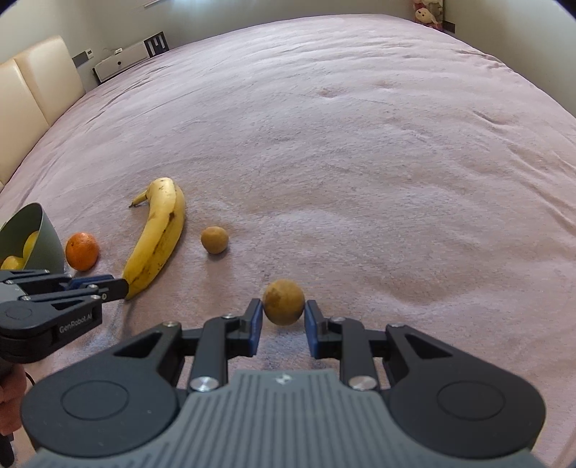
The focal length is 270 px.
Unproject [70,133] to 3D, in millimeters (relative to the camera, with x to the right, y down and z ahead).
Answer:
(-763, -388, 672)

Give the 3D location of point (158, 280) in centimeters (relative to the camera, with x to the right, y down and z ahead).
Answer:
(-11.9, 3.6, 23.4)

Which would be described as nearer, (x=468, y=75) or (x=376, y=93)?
(x=376, y=93)

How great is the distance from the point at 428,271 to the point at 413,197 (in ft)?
0.260

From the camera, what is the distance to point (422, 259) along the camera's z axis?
19.5cm

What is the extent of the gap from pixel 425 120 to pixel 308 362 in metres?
0.333

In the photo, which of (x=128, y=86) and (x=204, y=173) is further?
(x=128, y=86)

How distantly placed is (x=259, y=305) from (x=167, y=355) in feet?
0.209

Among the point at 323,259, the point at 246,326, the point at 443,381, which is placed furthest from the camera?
the point at 323,259

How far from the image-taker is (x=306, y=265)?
0.696 ft

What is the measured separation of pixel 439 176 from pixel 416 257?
0.108 m

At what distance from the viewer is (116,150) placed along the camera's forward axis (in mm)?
435

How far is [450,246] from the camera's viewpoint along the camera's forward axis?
19.5cm

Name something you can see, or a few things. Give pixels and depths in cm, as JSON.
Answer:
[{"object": "pink bed cover", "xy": [360, 162], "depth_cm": 27.2}, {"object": "small brown fruit", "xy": [283, 300], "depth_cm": 13.8}]

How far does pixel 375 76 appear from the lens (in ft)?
1.359

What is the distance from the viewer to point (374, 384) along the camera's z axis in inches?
2.22

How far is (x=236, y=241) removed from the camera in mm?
242

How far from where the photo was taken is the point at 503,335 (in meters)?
0.144
